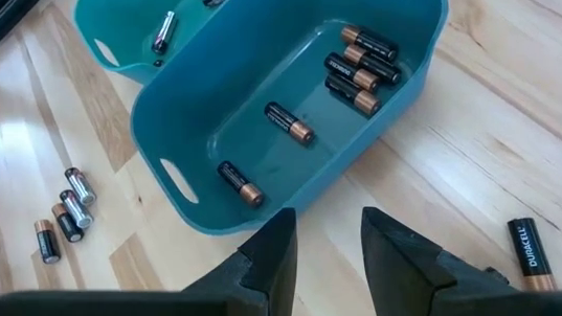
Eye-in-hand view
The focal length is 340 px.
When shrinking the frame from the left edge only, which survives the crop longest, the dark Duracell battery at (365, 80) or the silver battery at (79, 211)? the dark Duracell battery
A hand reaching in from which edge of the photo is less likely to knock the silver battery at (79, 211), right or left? right
